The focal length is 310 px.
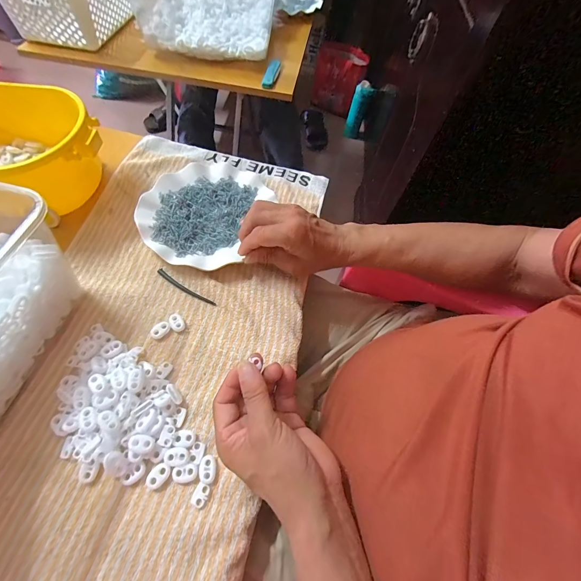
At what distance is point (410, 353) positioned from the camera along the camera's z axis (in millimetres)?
321

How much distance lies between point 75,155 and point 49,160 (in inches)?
1.08

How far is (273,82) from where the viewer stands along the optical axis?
0.622m

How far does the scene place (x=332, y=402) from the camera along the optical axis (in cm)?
35.5

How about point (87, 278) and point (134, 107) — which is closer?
point (87, 278)

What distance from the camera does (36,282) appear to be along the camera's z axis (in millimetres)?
275

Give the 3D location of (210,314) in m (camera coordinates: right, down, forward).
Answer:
(-0.097, 0.028, 0.367)

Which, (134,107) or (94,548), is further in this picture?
(134,107)

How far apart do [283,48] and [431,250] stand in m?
0.660

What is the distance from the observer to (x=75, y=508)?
27.1 cm

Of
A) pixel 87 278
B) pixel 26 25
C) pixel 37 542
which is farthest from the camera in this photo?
pixel 26 25

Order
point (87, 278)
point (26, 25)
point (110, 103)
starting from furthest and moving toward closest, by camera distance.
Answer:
point (110, 103), point (26, 25), point (87, 278)

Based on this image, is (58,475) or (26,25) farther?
(26,25)

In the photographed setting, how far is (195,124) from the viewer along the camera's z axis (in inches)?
39.78

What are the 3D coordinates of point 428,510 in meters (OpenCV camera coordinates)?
(0.094, 0.152, 0.231)

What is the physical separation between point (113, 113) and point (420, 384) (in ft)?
5.725

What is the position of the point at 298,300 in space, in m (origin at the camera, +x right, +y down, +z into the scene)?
(0.007, 0.012, 0.388)

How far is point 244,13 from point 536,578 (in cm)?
97.2

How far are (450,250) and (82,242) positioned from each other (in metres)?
0.466

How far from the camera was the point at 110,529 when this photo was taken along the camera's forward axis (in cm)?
26.6

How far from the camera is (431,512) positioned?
23.0 centimetres

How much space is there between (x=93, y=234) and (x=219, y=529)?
369mm

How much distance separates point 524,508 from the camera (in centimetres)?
20.2
